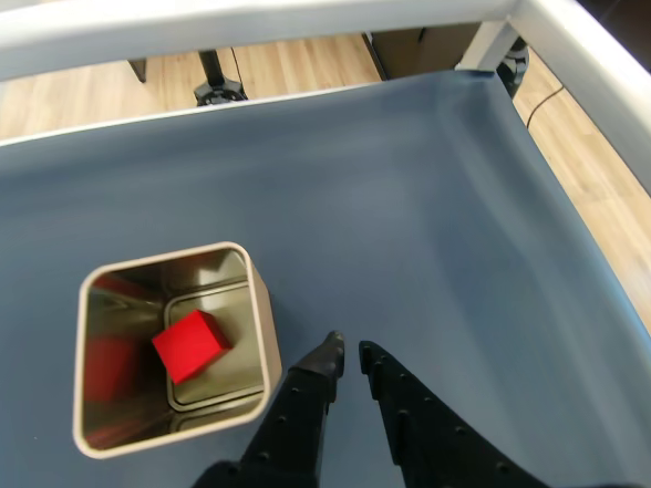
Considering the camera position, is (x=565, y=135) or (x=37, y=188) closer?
(x=37, y=188)

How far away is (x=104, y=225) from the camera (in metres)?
0.190

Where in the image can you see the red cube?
[188,348]

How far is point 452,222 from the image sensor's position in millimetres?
218

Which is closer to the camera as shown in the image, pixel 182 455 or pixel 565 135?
pixel 182 455

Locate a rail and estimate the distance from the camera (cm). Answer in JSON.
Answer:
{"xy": [239, 9], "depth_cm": 16.7}

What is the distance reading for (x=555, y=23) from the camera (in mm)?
209

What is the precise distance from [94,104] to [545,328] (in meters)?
1.342

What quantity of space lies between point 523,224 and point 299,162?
0.183 metres

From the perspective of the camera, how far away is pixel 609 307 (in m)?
0.213

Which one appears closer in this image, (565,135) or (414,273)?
(414,273)

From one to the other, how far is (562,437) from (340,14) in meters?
0.327

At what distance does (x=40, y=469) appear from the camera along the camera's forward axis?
149mm

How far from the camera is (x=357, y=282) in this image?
0.648 ft

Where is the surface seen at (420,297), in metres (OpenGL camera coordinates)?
(0.067, -0.038, -0.199)

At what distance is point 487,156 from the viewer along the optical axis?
23.8 cm

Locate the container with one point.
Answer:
(258, 320)

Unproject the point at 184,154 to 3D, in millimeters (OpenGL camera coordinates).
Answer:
(-114, 72, -212)

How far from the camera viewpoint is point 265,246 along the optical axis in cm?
19.8

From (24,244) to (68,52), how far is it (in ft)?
0.442
